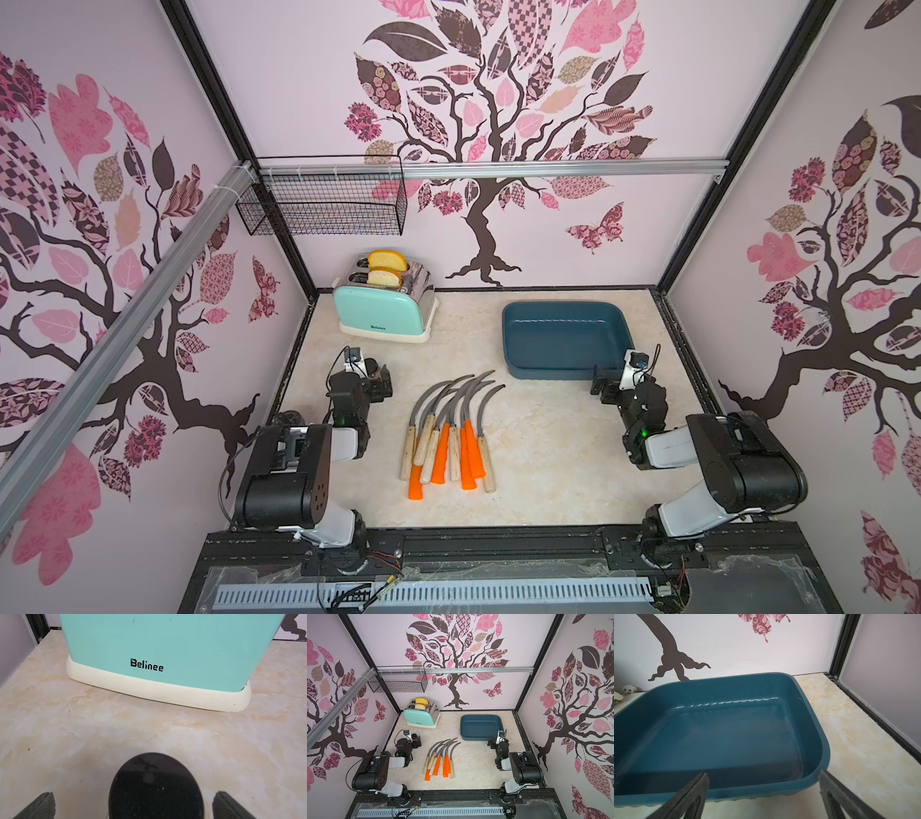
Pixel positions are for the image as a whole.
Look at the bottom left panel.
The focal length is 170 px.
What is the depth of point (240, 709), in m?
0.221
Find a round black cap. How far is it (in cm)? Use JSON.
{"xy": [155, 805], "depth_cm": 7.3}
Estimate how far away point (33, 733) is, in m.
0.217
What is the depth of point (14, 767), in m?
0.189
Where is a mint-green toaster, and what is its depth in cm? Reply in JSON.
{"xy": [163, 626], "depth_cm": 17.4}
